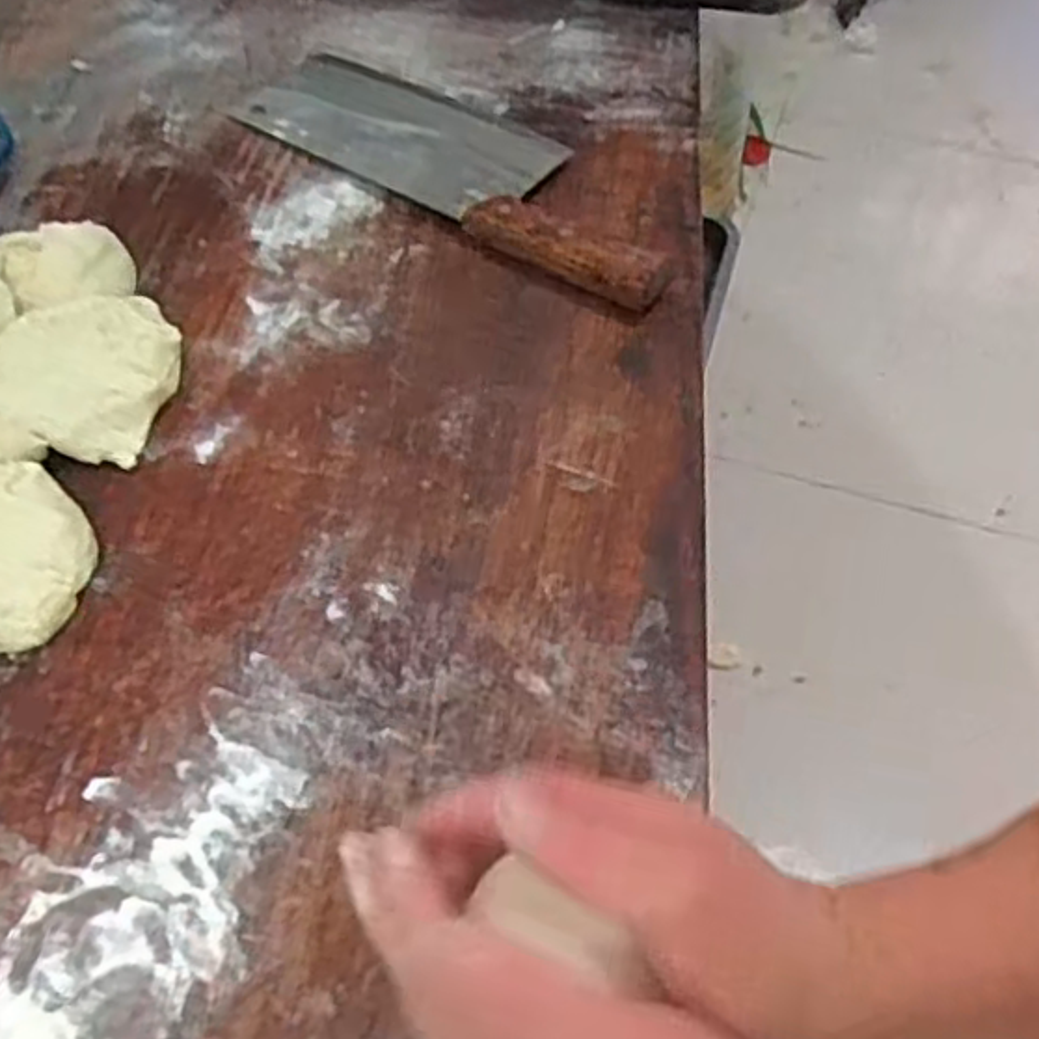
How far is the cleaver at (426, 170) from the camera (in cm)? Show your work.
Edge pixels: (270, 86), (669, 284)
Real size ~ 24.9 cm
Size in pixels = sqrt((669 - 270)**2 + (284 - 86)**2) = 445 px
Focal length ~ 1110 px
Depth = focal length * real size / size in pixels = 1110 * 24.9 / 445 = 62.1 cm
